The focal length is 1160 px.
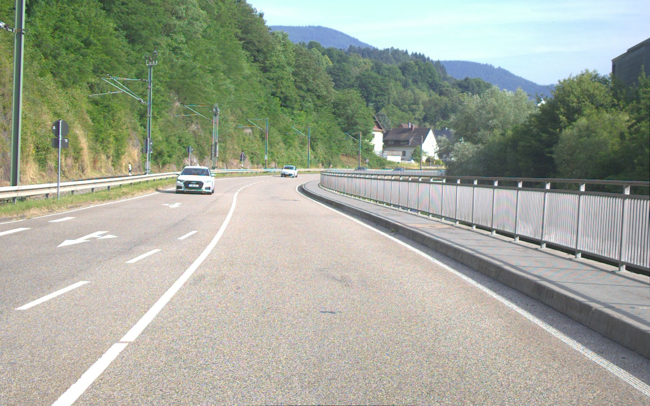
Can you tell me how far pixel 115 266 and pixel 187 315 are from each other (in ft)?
17.2

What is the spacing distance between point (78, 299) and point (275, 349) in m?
3.71

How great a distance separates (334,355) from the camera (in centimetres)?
898

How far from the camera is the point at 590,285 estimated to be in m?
12.5

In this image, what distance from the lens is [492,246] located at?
723 inches

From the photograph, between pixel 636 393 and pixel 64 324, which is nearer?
pixel 636 393

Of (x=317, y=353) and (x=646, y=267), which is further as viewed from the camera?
(x=646, y=267)

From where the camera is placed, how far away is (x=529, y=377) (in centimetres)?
806

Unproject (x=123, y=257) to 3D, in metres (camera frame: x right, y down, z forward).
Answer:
(-2.98, 0.86, 17.29)

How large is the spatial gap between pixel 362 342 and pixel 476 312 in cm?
234

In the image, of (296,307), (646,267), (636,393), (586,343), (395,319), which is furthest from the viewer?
(646,267)

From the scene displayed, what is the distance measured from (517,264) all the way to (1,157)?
51.3 metres

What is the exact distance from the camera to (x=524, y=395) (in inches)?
299

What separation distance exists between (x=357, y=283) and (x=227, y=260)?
341 cm

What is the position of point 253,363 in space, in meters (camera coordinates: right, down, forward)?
(-0.51, 1.21, 8.60)

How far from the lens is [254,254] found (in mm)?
18366

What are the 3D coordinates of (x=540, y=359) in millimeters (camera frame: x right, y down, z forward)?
(1667, 1224, 8870)

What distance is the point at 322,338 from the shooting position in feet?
32.4

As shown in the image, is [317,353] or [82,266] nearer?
[317,353]

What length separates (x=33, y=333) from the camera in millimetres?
9865

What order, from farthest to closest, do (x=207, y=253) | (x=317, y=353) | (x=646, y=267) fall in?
(x=207, y=253) → (x=646, y=267) → (x=317, y=353)

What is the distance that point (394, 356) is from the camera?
352 inches

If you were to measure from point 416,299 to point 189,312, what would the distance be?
2.63 meters
